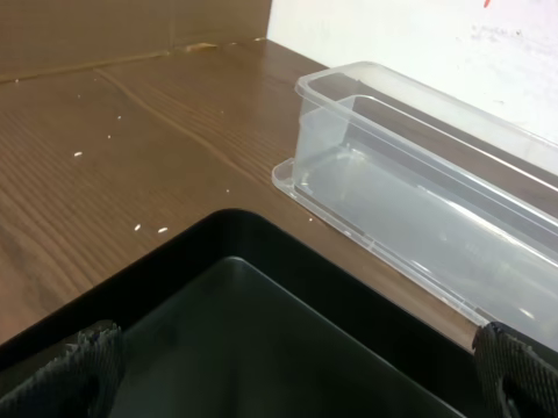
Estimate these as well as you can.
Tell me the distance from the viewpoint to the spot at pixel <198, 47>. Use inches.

23.3in.

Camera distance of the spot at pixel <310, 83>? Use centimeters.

30.7cm.

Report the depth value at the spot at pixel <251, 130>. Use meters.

0.434m.

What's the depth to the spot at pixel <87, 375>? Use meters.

0.080m.

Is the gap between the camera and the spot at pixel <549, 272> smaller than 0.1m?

No.

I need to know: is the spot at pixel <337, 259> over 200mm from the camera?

Yes.

